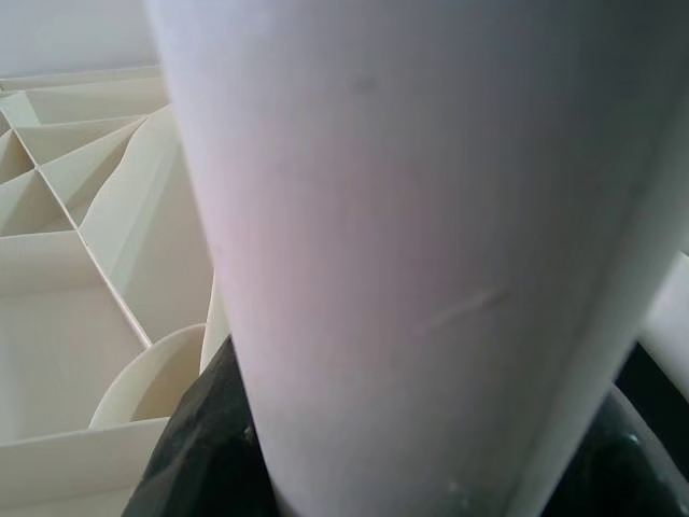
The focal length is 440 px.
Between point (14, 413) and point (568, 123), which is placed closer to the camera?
point (568, 123)

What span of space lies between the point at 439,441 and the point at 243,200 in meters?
0.041

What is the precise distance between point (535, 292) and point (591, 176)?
0.015m

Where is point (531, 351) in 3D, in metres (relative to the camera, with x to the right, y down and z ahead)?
(0.024, 0.013, 0.055)

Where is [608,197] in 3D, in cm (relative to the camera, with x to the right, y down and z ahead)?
(4.1, -0.8, 6.8)

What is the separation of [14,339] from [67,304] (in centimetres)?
2.6

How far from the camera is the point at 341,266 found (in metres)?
0.052

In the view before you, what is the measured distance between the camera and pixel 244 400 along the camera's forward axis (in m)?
0.064

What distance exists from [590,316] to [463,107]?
54 mm

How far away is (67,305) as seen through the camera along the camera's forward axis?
20.9 cm

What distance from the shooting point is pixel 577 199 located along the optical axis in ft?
0.168

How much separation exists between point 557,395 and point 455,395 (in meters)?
0.016

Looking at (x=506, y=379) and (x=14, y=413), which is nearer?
(x=506, y=379)

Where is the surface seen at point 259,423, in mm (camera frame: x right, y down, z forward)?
(-12, 25, 64)

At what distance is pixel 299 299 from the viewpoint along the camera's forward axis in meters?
0.056

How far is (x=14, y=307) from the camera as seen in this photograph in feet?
0.697

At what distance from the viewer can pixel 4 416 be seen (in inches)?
6.76

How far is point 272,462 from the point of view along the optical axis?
62 millimetres

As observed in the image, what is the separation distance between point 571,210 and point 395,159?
0.073ft

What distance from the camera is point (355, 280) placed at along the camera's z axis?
0.171 ft

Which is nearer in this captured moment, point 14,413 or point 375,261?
point 375,261
